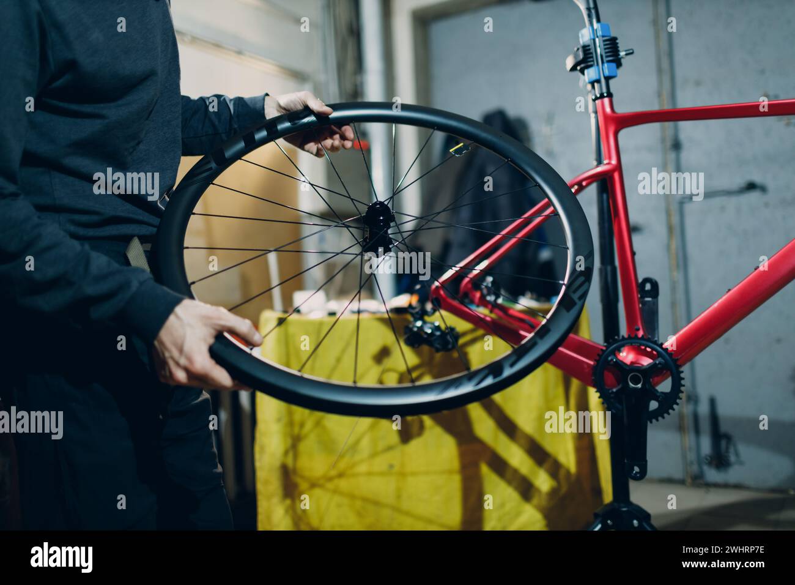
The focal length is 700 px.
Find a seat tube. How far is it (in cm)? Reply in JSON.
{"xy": [620, 219], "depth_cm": 131.1}
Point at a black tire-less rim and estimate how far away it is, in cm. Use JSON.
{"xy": [386, 394], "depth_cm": 85.5}
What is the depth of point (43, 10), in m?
0.845
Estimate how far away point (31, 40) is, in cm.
82.6
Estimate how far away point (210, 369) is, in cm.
81.7
